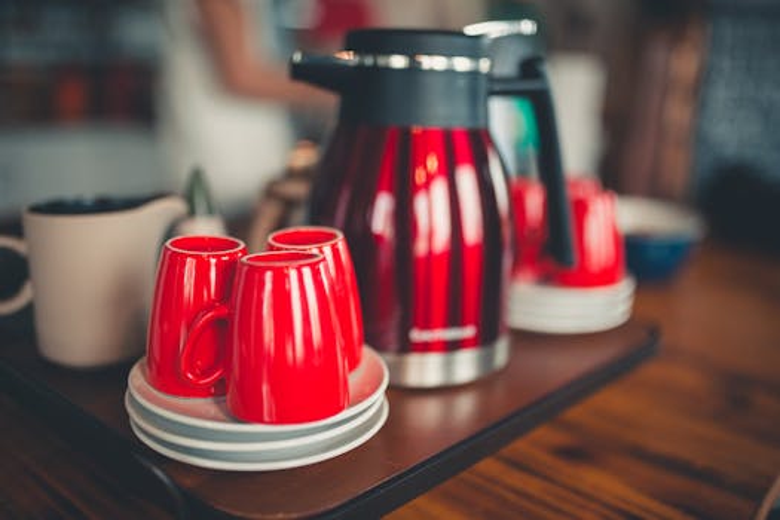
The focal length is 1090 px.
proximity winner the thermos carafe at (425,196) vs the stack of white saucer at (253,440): stack of white saucer
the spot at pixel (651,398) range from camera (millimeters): 764
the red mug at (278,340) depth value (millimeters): 544
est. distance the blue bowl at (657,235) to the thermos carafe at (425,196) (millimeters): 445
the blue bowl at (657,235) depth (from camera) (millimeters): 1030
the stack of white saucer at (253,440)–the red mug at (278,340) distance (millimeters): 54
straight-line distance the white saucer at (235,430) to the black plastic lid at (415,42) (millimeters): 247
